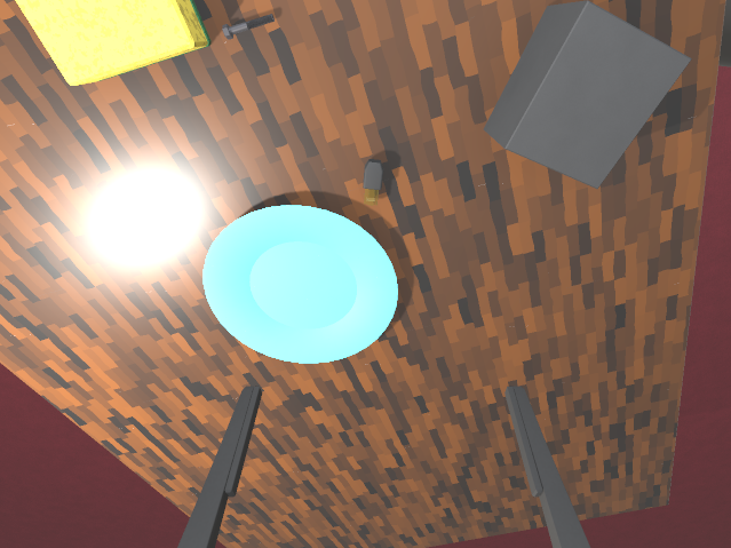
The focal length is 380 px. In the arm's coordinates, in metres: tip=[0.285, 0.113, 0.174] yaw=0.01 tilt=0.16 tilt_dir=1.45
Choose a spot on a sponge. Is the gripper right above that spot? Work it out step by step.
Sponge: at (109, 14)
Going straight down, the gripper lands at: (377, 177)
Gap right in the picture ≈ -0.164 m
Gap up in the picture ≈ 0.112 m
Picture right, in the arm's axes = (cos(yaw), sin(yaw)) = (cos(0.01), sin(0.01)) = (1.000, 0.010)
Picture up, in the arm's axes = (-sin(yaw), cos(yaw)) = (-0.010, 1.000)
Move = gap right · picture right + gap up · picture up = -0.164 · (1.000, 0.010) + 0.112 · (-0.010, 1.000) = (-0.165, 0.110) m
Target = tip + move = (0.285, 0.113) + (-0.165, 0.110) = (0.120, 0.223) m
Length of the move = √((-0.165)² + 0.110²) = 0.198 m
Lined up (within 0.02 m)? 0.198 ≥ 0.02, so no
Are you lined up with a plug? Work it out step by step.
Plug: at (372, 181)
Going straight down, the gripper lands at: (377, 177)
Gap right in the picture ≈ -0.005 m
Gap up in the picture ≈ -0.003 m
Picture right, in the arm's axes = (cos(yaw), sin(yaw)) = (cos(0.01), sin(0.01)) = (1.000, 0.010)
Picture up, in the arm's axes = (-sin(yaw), cos(yaw)) = (-0.010, 1.000)
Move = gap right · picture right + gap up · picture up = -0.005 · (1.000, 0.010) + (-0.003) · (-0.010, 1.000) = (-0.005, -0.003) m
Target = tip + move = (0.285, 0.113) + (-0.005, -0.003) = (0.280, 0.110) m
Length of the move = √((-0.005)² + (-0.003)²) = 0.006 m
Lined up (within 0.02 m)? 0.006 < 0.02, so yes
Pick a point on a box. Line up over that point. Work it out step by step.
Box: at (582, 90)
Going straight down, the gripper lands at: (377, 177)
Gap right in the picture ≈ 0.128 m
Gap up in the picture ≈ 0.069 m
Picture right, in the arm's axes = (cos(yaw), sin(yaw)) = (cos(0.01), sin(0.01)) = (1.000, 0.010)
Picture up, in the arm's axes = (-sin(yaw), cos(yaw)) = (-0.010, 1.000)
Move = gap right · picture right + gap up · picture up = 0.128 · (1.000, 0.010) + 0.069 · (-0.010, 1.000) = (0.127, 0.070) m
Target = tip + move = (0.285, 0.113) + (0.127, 0.070) = (0.412, 0.183) m
Length of the move = √(0.127² + 0.070²) = 0.145 m
Lined up already (within 0.02 m)? 0.145 ≥ 0.02, so no
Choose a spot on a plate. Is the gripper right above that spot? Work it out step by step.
Plate: at (300, 284)
Going straight down, the gripper lands at: (377, 177)
Gap right in the picture ≈ -0.078 m
Gap up in the picture ≈ -0.111 m
Picture right, in the arm's axes = (cos(yaw), sin(yaw)) = (cos(0.01), sin(0.01)) = (1.000, 0.010)
Picture up, in the arm's axes = (-sin(yaw), cos(yaw)) = (-0.010, 1.000)
Move = gap right · picture right + gap up · picture up = -0.078 · (1.000, 0.010) + (-0.111) · (-0.010, 1.000) = (-0.077, -0.112) m
Target = tip + move = (0.285, 0.113) + (-0.077, -0.112) = (0.208, 0.001) m
Length of the move = √((-0.077)² + (-0.112)²) = 0.136 m
Lined up (within 0.02 m)? 0.136 ≥ 0.02, so no
